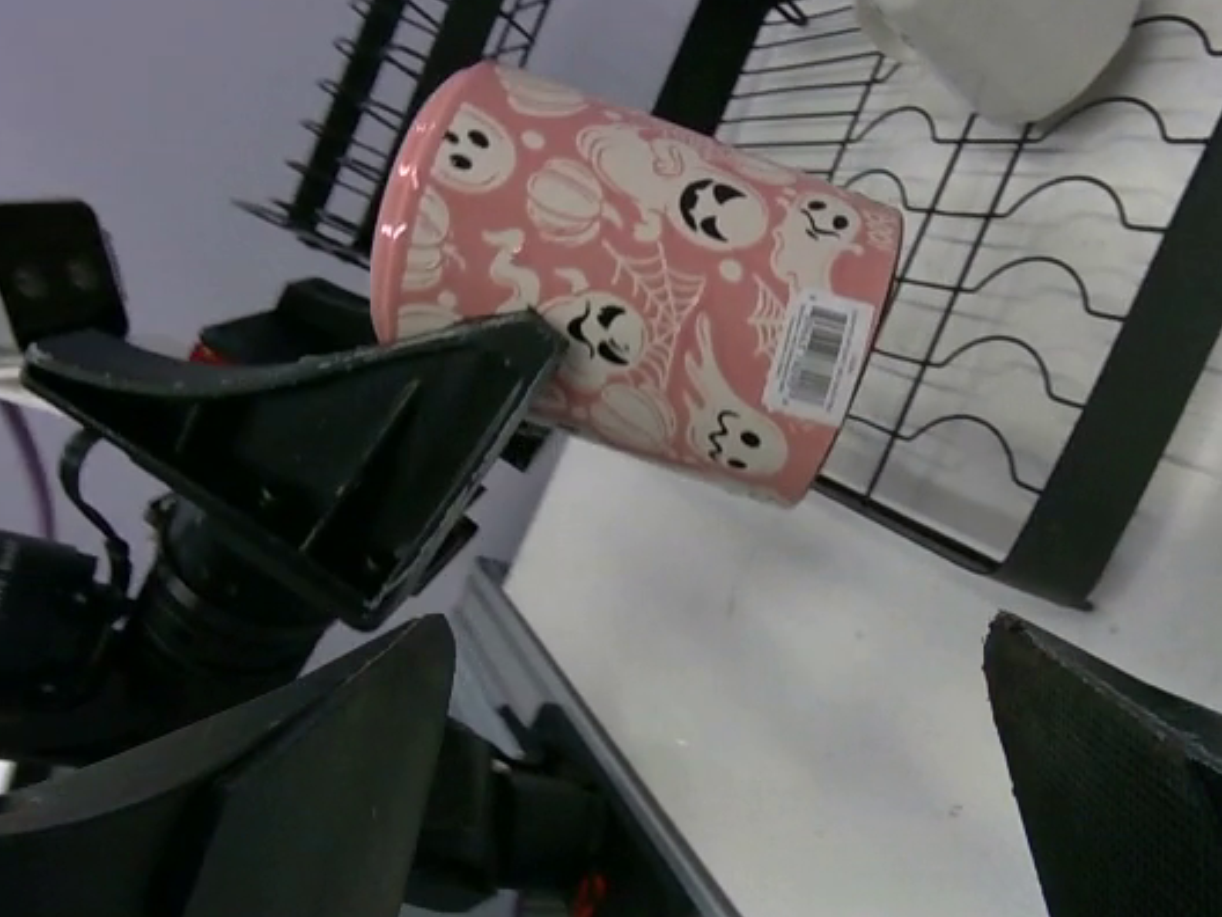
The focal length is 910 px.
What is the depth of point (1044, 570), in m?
0.299
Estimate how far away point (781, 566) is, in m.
0.482
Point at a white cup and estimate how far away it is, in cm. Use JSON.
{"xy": [1014, 24], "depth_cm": 35.0}
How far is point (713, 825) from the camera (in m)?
0.467
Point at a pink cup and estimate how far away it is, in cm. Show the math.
Location: (716, 281)
Opposite edges: (384, 190), (862, 366)
Size in pixels = √((862 − 384)² + (366 − 190)²) = 509 px
Actual size ≈ 11.3 cm
Depth = focal length × actual size / size in pixels = 910 × 11.3 / 509 = 20.2 cm
